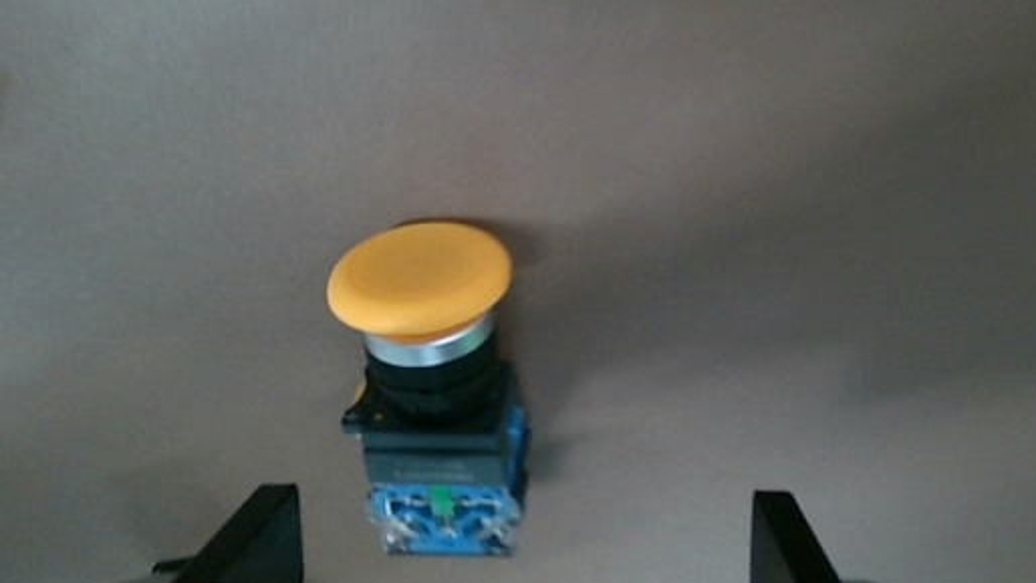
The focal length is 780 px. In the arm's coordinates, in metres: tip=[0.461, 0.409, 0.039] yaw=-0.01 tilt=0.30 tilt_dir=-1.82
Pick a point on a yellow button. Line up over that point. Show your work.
Yellow button: at (426, 279)
Where the gripper would land: (553, 398)
Error right in the picture: about -0.024 m
Error up in the picture: about 0.045 m
Picture right, in the arm's axes = (cos(yaw), sin(yaw)) = (cos(-0.01), sin(-0.01)) = (1.000, -0.010)
Picture up, in the arm's axes = (-sin(yaw), cos(yaw)) = (0.010, 1.000)
Move = error right * picture right + error up * picture up = -0.024 * (1.000, -0.010) + 0.045 * (0.010, 1.000) = (-0.024, 0.045) m
Target = tip + move = (0.461, 0.409) + (-0.024, 0.045) = (0.437, 0.454) m
Distance to move = sqrt((-0.024)^2 + 0.045^2) = 0.051 m
Lined up before the move (within 0.02 m)? 0.051 >= 0.02, so no
